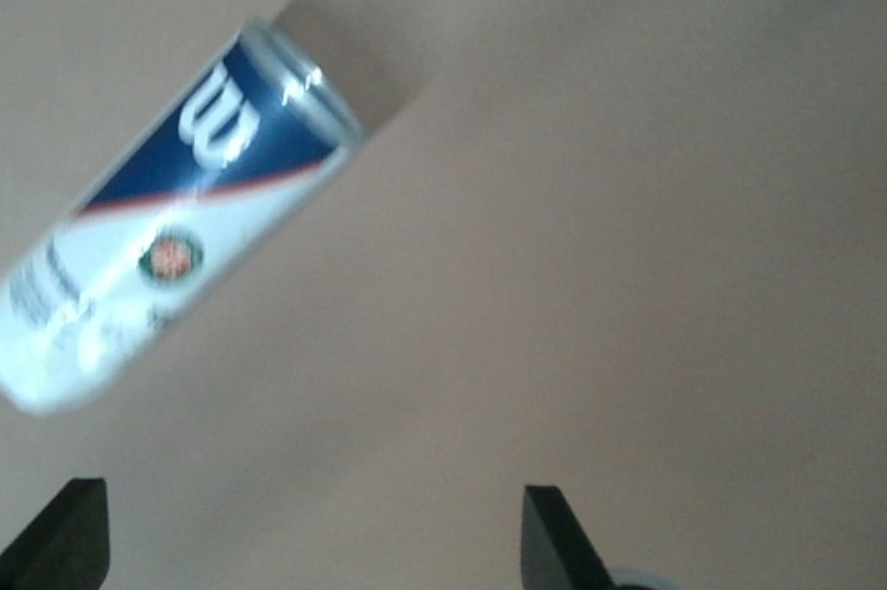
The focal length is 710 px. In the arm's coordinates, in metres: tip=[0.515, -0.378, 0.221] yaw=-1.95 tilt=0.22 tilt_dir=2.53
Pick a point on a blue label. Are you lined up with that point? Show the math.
Blue label: at (231, 137)
Where the gripper would land: (361, 246)
Gap right in the picture ≈ -0.048 m
Gap up in the picture ≈ 0.070 m
Picture right, in the arm's axes = (cos(yaw), sin(yaw)) = (cos(-1.95), sin(-1.95)) = (-0.370, -0.929)
Picture up, in the arm's axes = (-sin(yaw), cos(yaw)) = (0.929, -0.370)
Move = gap right × picture right + gap up × picture up = -0.048 × (-0.370, -0.929) + 0.070 × (0.929, -0.370) = (0.083, 0.019) m
New position = tip + move = (0.515, -0.378) + (0.083, 0.019) = (0.598, -0.359) m
Length of the move = √(0.083² + 0.019²) = 0.085 m
Lined up (within 0.02 m)? 0.085 ≥ 0.02, so no
